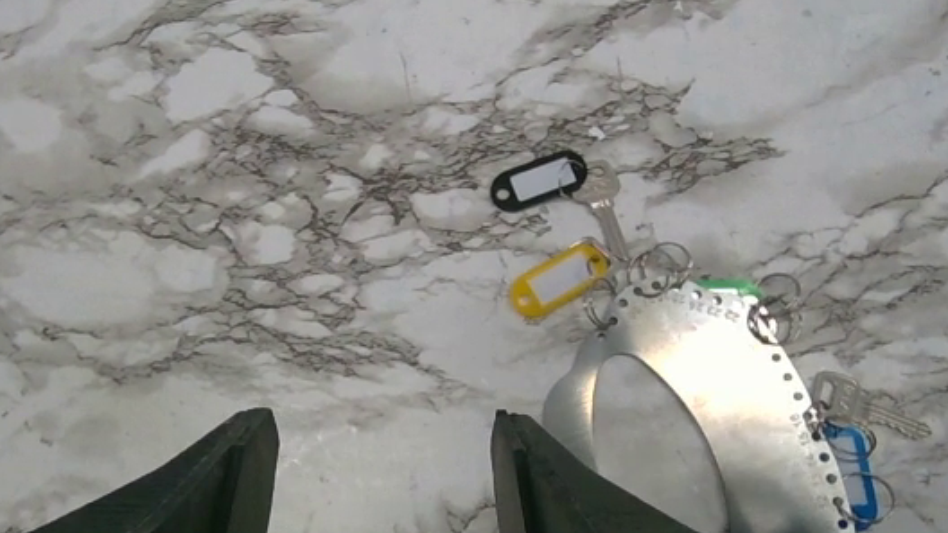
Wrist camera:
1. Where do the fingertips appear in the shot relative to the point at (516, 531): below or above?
Above.
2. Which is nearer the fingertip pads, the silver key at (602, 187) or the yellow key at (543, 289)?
yellow key
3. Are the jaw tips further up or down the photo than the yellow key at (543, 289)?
Down.
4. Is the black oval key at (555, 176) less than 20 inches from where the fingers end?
Yes.
